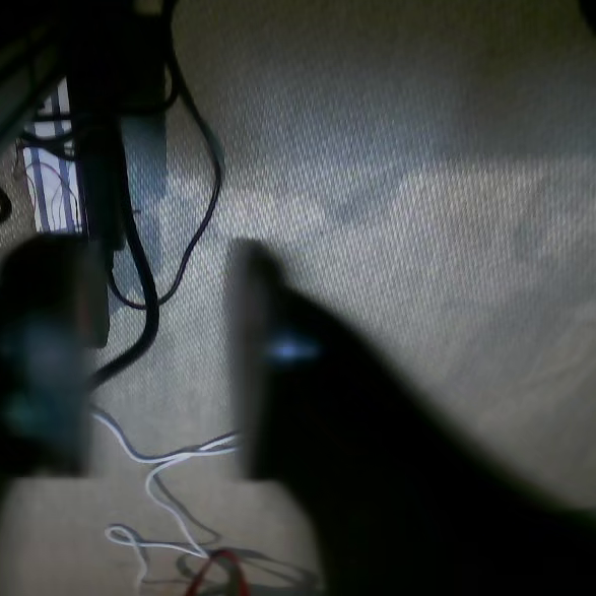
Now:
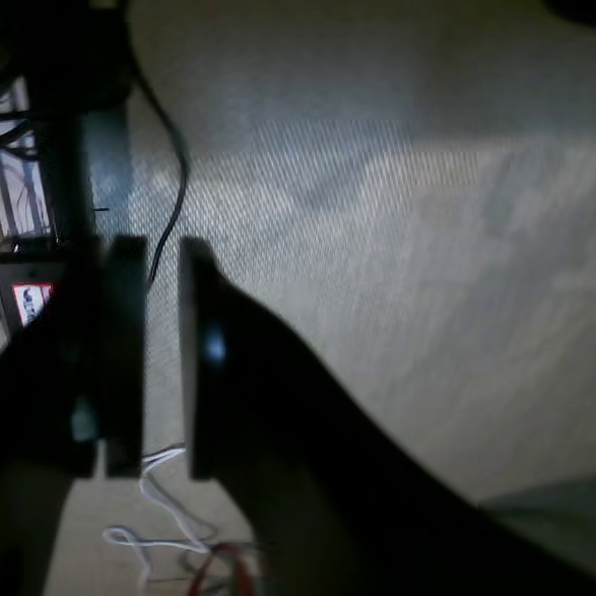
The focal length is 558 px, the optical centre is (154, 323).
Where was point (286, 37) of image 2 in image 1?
[330, 49]
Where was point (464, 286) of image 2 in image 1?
[487, 308]
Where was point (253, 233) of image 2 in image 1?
[281, 243]
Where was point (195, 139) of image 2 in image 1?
[231, 147]
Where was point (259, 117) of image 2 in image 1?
[296, 127]
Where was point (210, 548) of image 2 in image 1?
[209, 553]
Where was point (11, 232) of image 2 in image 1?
[43, 229]
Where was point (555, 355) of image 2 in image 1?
[574, 383]
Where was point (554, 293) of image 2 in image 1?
[577, 320]
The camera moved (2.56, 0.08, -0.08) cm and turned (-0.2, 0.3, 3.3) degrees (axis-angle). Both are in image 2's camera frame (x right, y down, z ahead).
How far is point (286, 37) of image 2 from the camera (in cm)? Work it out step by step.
In image 1: (330, 49)
Lens distortion: small
Corrected for the turn = (330, 49) rotated by (0.2, -0.3, -3.3) degrees = (311, 37)
Disparity in x = 311 - 286 = 25 px
Pixels from centre = 311 - 154 = 157 px
Depth = (focal length * move right - pixels from centre * move ahead) / disparity = (558 * 2.56 - 157 * (-0.08)) / 25 = (1428.48 - (-12.56)) / 25 = 1441.04 / 25 = 57.6 cm
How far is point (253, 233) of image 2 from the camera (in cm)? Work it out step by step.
In image 1: (281, 243)
Lens distortion: small
Corrected for the turn = (281, 243) rotated by (0.2, -0.3, -3.3) degrees = (273, 234)
Disparity in x = 273 - 253 = 20 px
Pixels from centre = 273 - 154 = 119 px
Depth = (focal length * move right - pixels from centre * move ahead) / disparity = (558 * 2.56 - 119 * (-0.08)) / 20 = (1428.48 - (-9.52)) / 20 = 1438 / 20 = 71.9 cm
